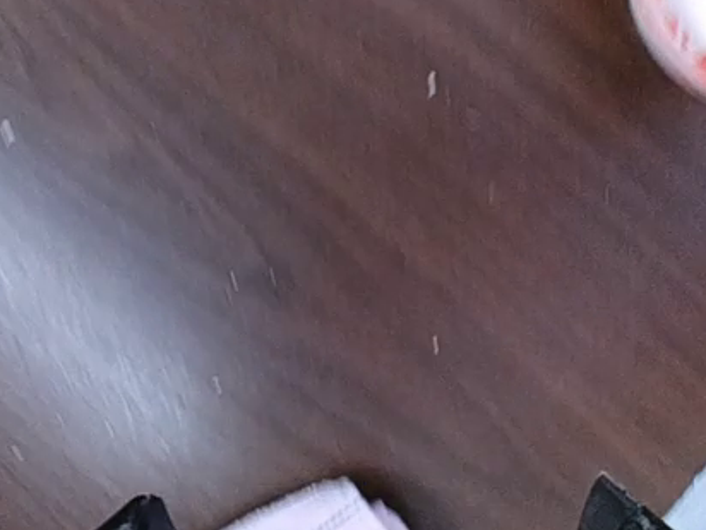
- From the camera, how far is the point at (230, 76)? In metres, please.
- Approx. 0.235 m.
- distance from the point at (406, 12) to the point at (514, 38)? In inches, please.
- Approx. 2.0 in.
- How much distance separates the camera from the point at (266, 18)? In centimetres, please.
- Approx. 23.3 cm.
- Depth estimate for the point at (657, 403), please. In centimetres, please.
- Approx. 26.0 cm.
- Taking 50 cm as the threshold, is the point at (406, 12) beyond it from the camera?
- No.
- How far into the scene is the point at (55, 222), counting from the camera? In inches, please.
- Approx. 9.4 in.
